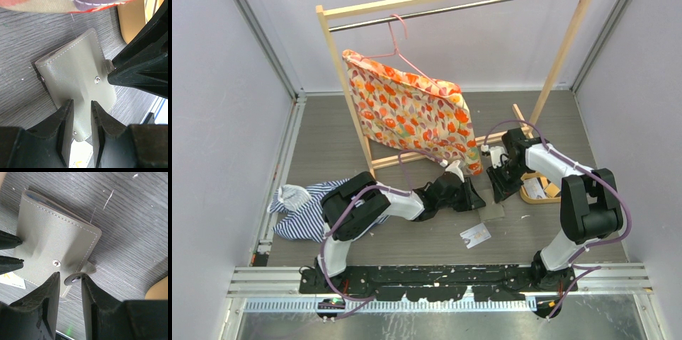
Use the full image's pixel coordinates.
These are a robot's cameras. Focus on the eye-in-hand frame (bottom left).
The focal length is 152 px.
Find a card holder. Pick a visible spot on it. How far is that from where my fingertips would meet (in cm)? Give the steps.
Where the fingertips would meet: at (70, 276), depth ≈ 14.9 cm
Card holder: at (56, 238), depth ≈ 13.6 cm
Ahead = object depth - fingertip depth = 13.6 - 14.9 = -1.3 cm
Right of the fingertips ≈ -1.2 cm
Down from the fingertips ≈ -3.5 cm
Total distance = √(ahead² + right² + down²) = √((-1.3)² + (-1.2)² + (-3.5)²) = 3.9 cm
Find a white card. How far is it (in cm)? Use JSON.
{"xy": [9, 279], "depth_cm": 23.3}
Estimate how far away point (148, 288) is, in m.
0.171
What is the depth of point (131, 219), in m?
0.127
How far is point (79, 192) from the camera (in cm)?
12.4
